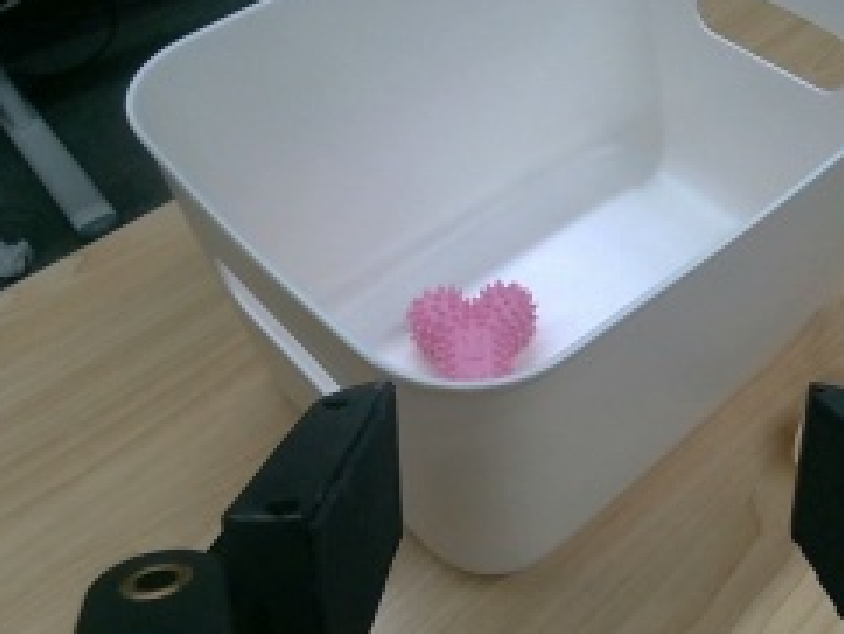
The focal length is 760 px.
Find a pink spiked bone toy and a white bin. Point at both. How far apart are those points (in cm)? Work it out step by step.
Pink spiked bone toy: at (471, 334), depth ≈ 32.5 cm
White bin: at (418, 131), depth ≈ 34.2 cm
Difference across the image ≈ 9.6 cm
Depth difference = 34.2 − 32.5 = 1.7 cm
Total distance = √(difference across the image² + depth difference²) = √(9.6² + 1.7²) = 9.7 cm
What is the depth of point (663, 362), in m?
0.231
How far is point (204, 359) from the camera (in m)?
0.358
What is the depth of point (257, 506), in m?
0.072
